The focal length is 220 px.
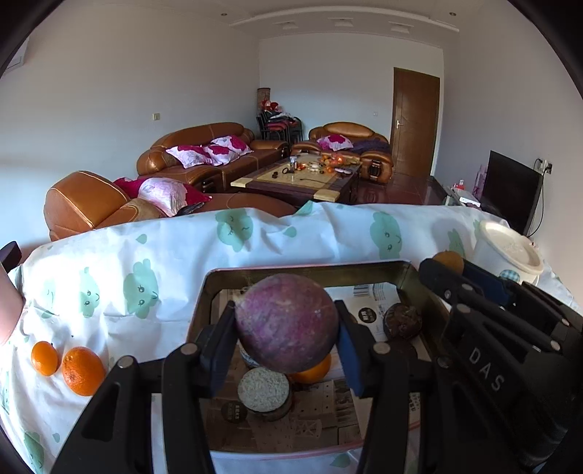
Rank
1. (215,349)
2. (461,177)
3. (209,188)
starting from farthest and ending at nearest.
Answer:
(461,177)
(209,188)
(215,349)

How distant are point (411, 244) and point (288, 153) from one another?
3553mm

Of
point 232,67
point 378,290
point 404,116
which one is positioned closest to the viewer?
point 378,290

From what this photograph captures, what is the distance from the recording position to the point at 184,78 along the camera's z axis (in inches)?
83.35

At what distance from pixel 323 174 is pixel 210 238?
65.06 inches

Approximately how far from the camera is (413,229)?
9.62 inches

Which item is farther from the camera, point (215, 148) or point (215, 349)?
point (215, 148)

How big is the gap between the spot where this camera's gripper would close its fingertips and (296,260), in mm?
91

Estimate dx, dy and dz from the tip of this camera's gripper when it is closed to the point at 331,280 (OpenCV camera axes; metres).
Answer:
(0.046, -0.005, 0.082)

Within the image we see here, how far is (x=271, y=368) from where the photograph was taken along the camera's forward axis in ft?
0.293

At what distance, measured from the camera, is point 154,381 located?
0.198 feet

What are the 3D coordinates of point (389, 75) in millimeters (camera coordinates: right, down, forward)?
(1878, -3121, 2757)

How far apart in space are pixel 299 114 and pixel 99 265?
4.426m

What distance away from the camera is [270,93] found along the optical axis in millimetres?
3672

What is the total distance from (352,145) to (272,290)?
11.767ft

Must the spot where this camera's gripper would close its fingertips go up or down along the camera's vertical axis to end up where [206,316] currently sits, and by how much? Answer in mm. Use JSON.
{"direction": "down", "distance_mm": 23}

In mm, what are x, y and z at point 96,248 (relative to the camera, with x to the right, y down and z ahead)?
(-236, -2, 205)

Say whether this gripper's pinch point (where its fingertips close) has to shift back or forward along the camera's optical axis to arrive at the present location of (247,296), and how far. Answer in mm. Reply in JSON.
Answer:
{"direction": "back", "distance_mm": 35}

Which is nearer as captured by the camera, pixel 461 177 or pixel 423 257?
pixel 423 257

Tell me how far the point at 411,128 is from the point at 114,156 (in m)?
4.571

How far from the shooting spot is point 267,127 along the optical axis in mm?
3538

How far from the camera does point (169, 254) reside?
0.214 meters

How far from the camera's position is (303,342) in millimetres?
82

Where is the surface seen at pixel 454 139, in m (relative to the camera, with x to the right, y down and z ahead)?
(2.677, -1.740, 2.425)

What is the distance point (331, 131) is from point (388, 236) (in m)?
3.798

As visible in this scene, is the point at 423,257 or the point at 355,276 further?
the point at 423,257

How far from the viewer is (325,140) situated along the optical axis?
3.174m
